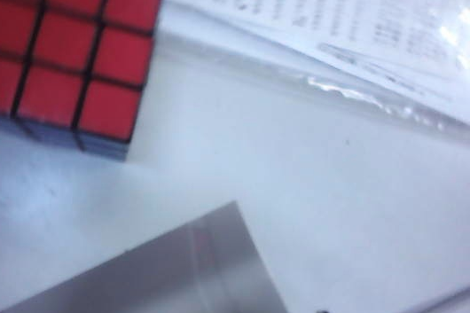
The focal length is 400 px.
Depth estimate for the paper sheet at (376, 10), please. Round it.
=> Approximately 21 centimeters.
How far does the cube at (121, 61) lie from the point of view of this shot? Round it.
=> Approximately 13 centimeters.
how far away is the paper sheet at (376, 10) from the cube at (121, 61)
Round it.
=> Approximately 14 centimeters.
